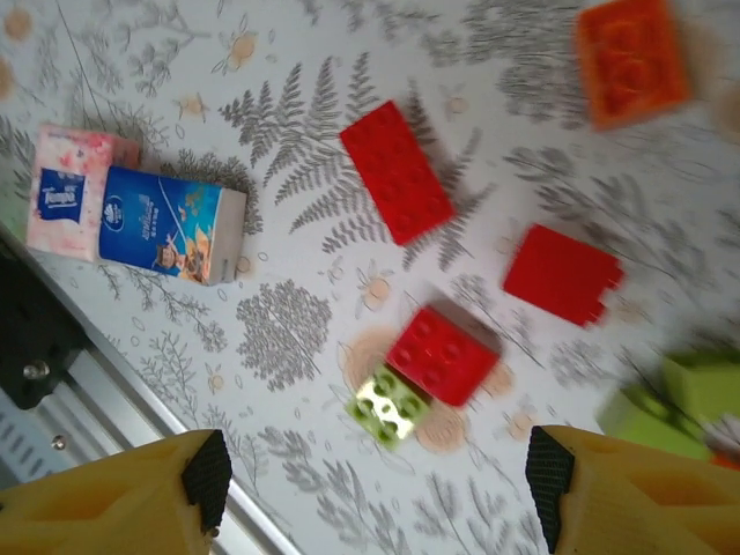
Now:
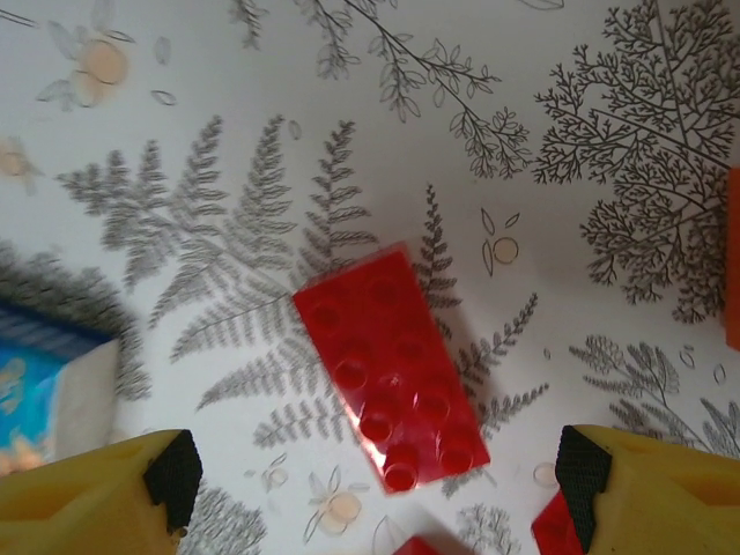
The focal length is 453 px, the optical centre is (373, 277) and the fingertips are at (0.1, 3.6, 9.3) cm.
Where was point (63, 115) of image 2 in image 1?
[222, 77]
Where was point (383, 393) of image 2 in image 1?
[390, 179]
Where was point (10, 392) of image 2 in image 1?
[195, 205]
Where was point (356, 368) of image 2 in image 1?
[375, 167]
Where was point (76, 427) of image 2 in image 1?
[226, 234]
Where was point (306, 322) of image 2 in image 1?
[345, 145]
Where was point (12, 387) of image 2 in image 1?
[195, 202]
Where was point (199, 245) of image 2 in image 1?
[290, 133]
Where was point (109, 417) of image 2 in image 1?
[239, 244]
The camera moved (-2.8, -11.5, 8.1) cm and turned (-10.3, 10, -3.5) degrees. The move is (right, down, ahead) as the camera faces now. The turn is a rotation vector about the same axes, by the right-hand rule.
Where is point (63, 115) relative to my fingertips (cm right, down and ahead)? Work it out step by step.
Match in image 1: (222, 77)
Lens distortion: small
Corrected for the turn = (222, 77) rotated by (10.3, -10, 3.5) degrees = (122, -66)
Parallax in y = -66 - 115 = -181 px
Pixels from centre = -66 - 277 = -343 px
Depth = (focal length × move down - pixels from centre × move ahead) / parallax = (453 × (-11.5) - (-343) × 8.1) / (-181) = (-5209.5 - (-2778.3)) / (-181) = -2431.2 / (-181) = 13.4 cm
Right of the camera ≈ -9.3 cm
Down from the camera ≈ -4.9 cm
Offset = (right, down, depth) - fingertips = (-9.3, -4.9, 13.4) - (0.1, 3.6, 9.3) = (-9.4, -8.5, 4.1) cm
Is that point where the fingertips would close? no
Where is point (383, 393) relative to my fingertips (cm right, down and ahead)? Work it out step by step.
Match in image 1: (390, 179)
Lens distortion: small
Corrected for the turn = (390, 179) rotated by (10.3, -10, 3.5) degrees = (318, 87)
Parallax in y = 87 - 393 = -306 px
Pixels from centre = 87 - 277 = -190 px
Depth = (focal length × move down - pixels from centre × move ahead) / parallax = (453 × (-11.5) - (-190) × 8.1) / (-306) = (-5209.5 - (-1539)) / (-306) = -3670.5 / (-306) = 12.0 cm
Right of the camera = (x - centre x) × depth / focal length = (383 - 373) × 12.0 / 453 = 0.3 cm
Down from the camera = (y - centre y) × depth / focal length = (393 - 277) × 12.0 / 453 = 3.1 cm
Offset = (right, down, depth) - fingertips = (0.3, 3.1, 12.0) - (0.1, 3.6, 9.3) = (0.2, -0.5, 2.7) cm
Is that point where the fingertips would close? no
